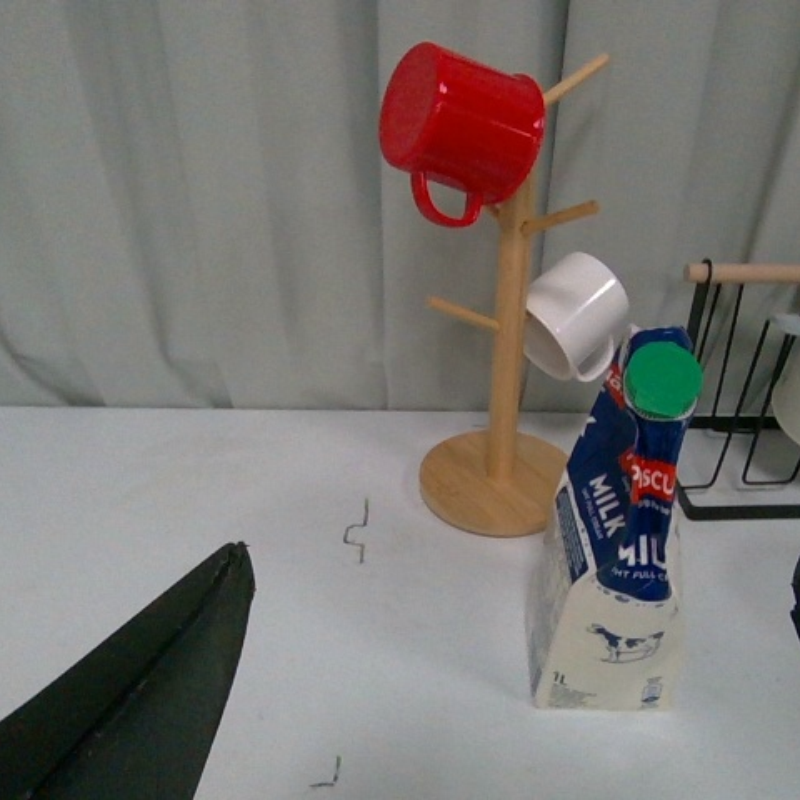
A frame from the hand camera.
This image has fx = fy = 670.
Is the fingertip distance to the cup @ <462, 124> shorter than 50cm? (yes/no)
yes
